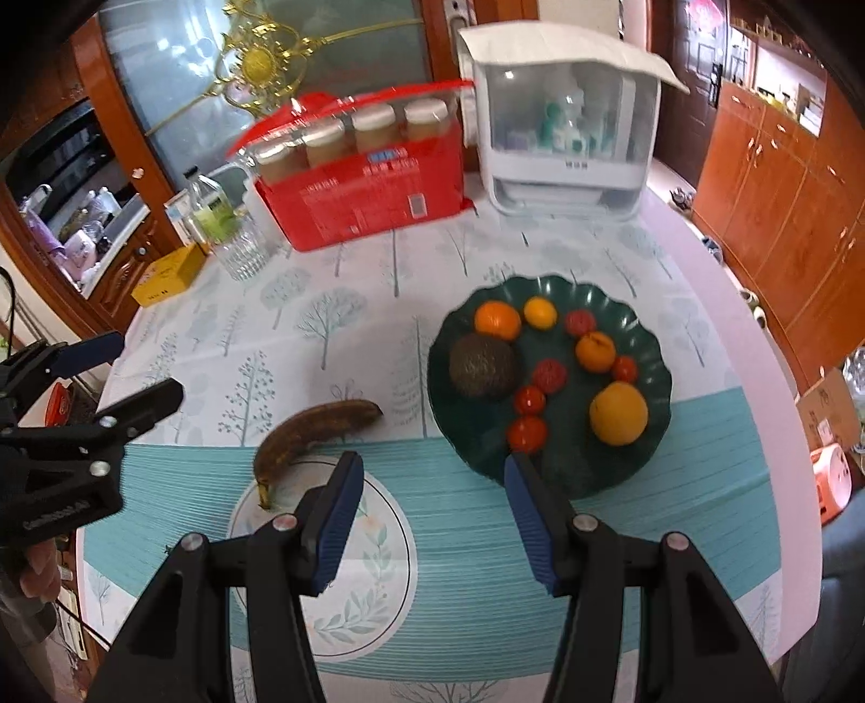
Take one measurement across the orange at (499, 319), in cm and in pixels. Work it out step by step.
Actual size ≈ 4.5 cm
Edges: (475, 313), (520, 326)
Size in the image = √((520 - 475)² + (326 - 313)²) = 47 px
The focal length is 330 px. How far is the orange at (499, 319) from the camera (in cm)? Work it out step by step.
Distance from the camera = focal length · actual size / size in the image = 330 · 4.5 / 47 = 31.6 cm
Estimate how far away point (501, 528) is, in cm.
24.8
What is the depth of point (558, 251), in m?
0.404
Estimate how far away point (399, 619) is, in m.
0.216
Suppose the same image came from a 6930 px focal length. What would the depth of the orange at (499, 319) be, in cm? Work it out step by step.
Distance from the camera = focal length · actual size / size in the image = 6930 · 4.5 / 47 = 663.5 cm
